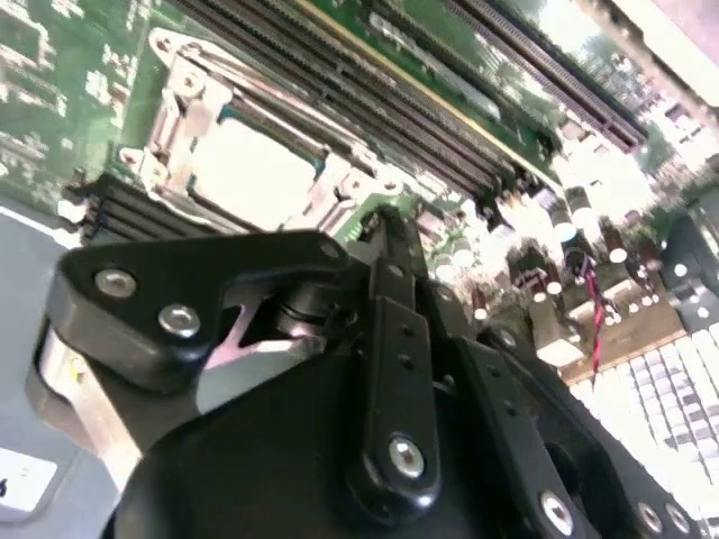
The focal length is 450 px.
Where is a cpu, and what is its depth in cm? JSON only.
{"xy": [253, 168], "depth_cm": 17.5}
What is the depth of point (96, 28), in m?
0.151
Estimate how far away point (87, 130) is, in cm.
18.2
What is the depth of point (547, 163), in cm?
14.2
